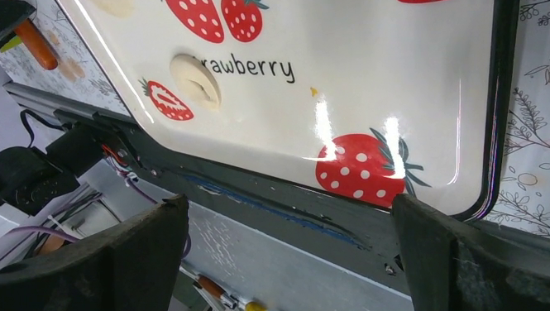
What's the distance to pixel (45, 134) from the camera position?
78.0cm.

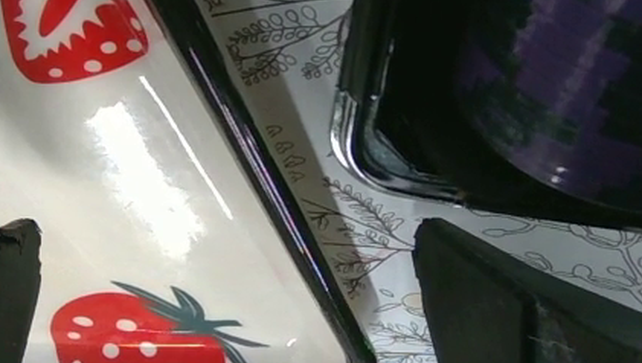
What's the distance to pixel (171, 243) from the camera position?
18.0cm.

